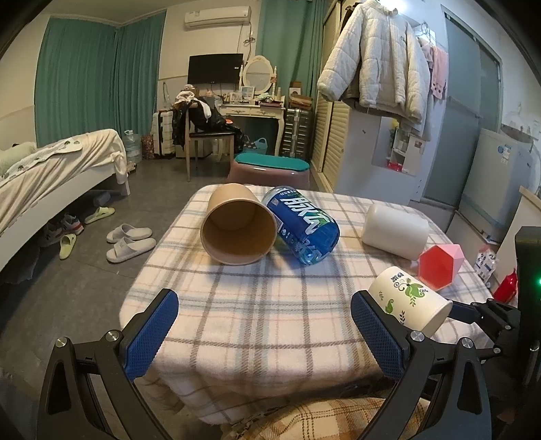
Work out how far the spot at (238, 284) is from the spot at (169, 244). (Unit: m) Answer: 0.119 metres
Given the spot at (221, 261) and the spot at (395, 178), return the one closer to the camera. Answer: The spot at (221, 261)
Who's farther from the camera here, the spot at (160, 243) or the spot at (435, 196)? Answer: The spot at (435, 196)
